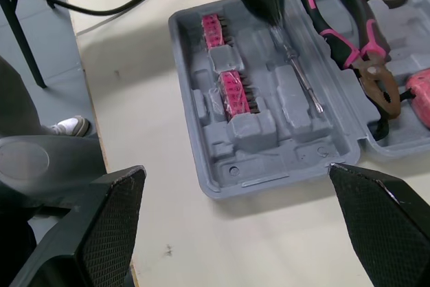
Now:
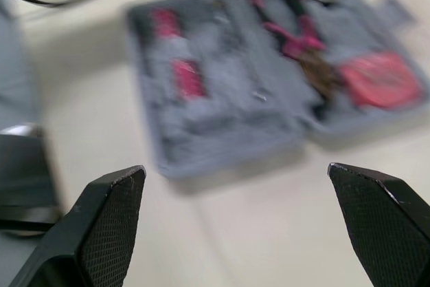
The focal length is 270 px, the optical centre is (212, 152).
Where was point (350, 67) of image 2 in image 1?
[418, 77]
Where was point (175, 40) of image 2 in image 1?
[222, 51]
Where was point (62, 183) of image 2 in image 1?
hidden
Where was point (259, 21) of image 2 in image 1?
[312, 25]
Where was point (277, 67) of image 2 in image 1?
[331, 78]
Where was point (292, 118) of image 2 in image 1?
[347, 137]
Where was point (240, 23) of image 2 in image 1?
[291, 29]
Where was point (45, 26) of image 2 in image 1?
[97, 36]
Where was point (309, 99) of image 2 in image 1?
[370, 114]
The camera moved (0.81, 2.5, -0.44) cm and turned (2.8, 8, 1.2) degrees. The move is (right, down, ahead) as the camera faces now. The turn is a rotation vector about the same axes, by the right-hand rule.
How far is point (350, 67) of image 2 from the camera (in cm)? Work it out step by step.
Match in image 1: (418, 77)
Lens distortion: small
Corrected for the turn = (418, 77) rotated by (-2.8, -8, -1.2) degrees = (361, 93)
Disparity in y = 93 - 67 = 26 px
Pixels from centre = 93 - 152 = -59 px
Depth = (focal length * move down - pixels from centre * move ahead) / disparity = (270 * 2.5 - (-59) * (-0.44)) / 26 = (675 - 25.96) / 26 = 649.04 / 26 = 25.0 cm
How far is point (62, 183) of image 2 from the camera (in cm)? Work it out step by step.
Match in image 1: hidden, so can't triangulate
Estimated depth: about 22.3 cm
